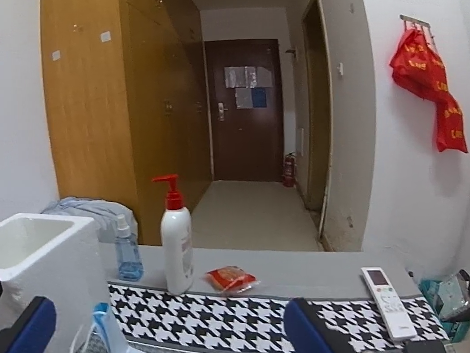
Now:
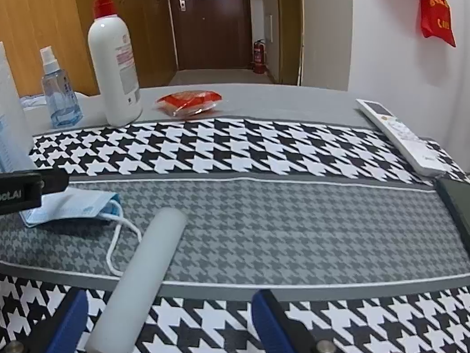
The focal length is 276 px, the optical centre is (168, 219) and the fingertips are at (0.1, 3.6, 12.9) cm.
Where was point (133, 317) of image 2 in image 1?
out of view
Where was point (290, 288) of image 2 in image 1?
out of view
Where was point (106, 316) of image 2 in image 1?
out of view
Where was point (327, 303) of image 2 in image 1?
out of view
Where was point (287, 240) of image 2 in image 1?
out of view
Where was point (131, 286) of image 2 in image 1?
out of view
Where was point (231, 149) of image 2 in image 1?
[257, 330]
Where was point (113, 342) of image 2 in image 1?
out of view
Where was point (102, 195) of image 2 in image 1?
out of view
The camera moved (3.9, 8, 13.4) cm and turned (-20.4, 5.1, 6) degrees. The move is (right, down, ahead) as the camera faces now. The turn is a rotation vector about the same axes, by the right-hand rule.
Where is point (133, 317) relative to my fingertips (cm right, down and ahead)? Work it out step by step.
In image 1: out of view, so can't triangulate
Estimated depth: about 13.7 cm
Right of the camera: about -1.9 cm
Down from the camera: about 5.1 cm
Offset = (right, down, depth) - fingertips = (-1.9, 5.1, 13.7) - (0.1, 3.6, 12.9) = (-2.0, 1.5, 0.8) cm
Between the fingers? maybe
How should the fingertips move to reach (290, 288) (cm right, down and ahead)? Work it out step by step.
In image 1: out of view, so can't triangulate
Estimated depth: about 14.6 cm
Right of the camera: about 7.1 cm
Down from the camera: about 4.0 cm
Offset = (right, down, depth) - fingertips = (7.1, 4.0, 14.6) - (0.1, 3.6, 12.9) = (7.0, 0.4, 1.7) cm
Between the fingers? no
